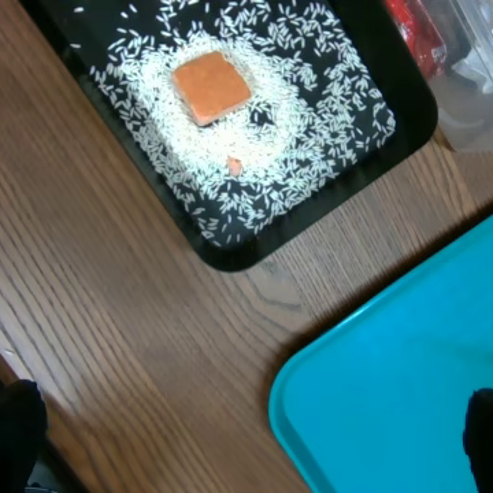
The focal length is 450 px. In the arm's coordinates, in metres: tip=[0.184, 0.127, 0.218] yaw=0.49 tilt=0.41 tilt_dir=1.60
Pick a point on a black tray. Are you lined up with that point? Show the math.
Black tray: at (371, 32)
Spot straight below the gripper: (194, 265)
Gap right in the image ~ 0.118 m
Gap up in the image ~ 0.162 m
Image right, in the arm's axes = (cos(yaw), sin(yaw)) = (cos(0.49), sin(0.49)) = (0.882, 0.471)
Image up, in the arm's axes = (-sin(yaw), cos(yaw)) = (-0.471, 0.882)
Move = gap right * image right + gap up * image up = 0.118 * (0.882, 0.471) + 0.162 * (-0.471, 0.882) = (0.028, 0.198) m
Goal = tip + move = (0.184, 0.127) + (0.028, 0.198) = (0.212, 0.325) m
Length of the move = sqrt(0.028**2 + 0.198**2) = 0.200 m
Lined up (within 0.02 m)? 0.200 >= 0.02, so no
